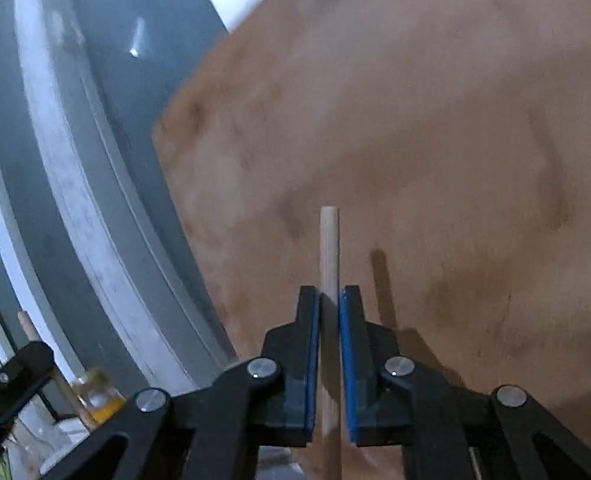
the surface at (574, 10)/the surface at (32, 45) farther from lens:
The surface at (32, 45).
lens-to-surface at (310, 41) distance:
15 cm.
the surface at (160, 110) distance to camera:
27 cm.
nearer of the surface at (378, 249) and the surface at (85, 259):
The surface at (378, 249).
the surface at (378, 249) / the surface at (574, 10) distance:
13 cm.
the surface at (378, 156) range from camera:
15 cm.
